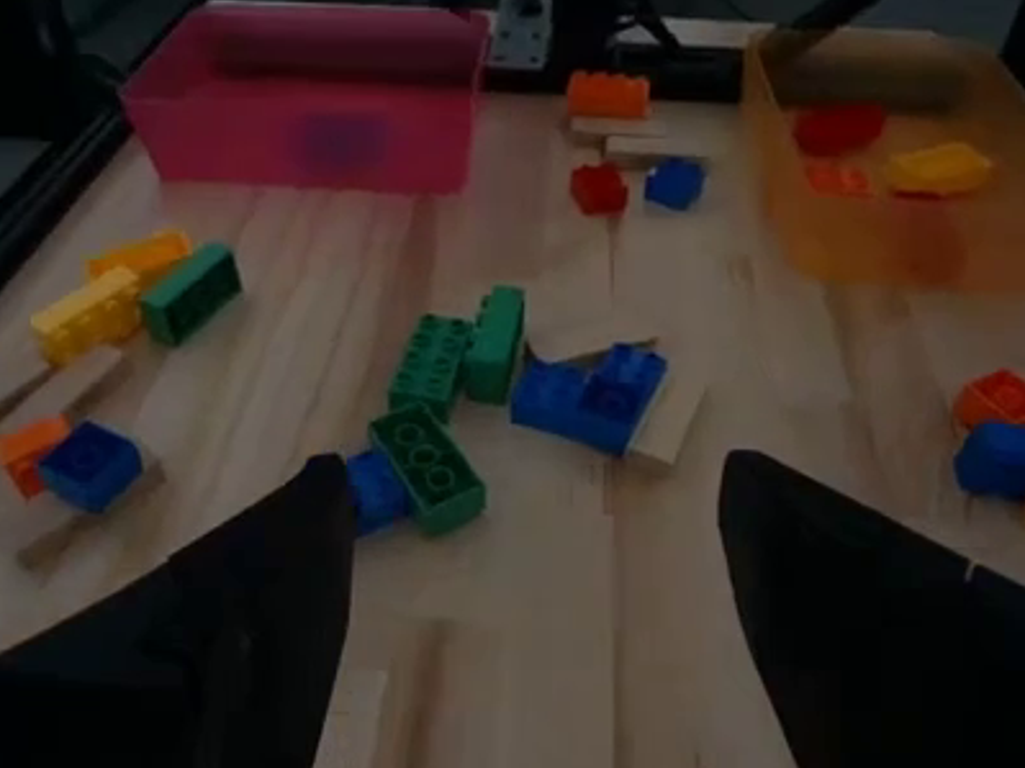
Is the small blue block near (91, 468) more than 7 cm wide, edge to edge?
no
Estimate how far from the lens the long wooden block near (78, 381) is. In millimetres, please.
449
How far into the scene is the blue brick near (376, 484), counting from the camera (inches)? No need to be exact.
15
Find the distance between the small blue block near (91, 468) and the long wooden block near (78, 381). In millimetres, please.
89
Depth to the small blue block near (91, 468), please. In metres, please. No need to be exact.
0.38
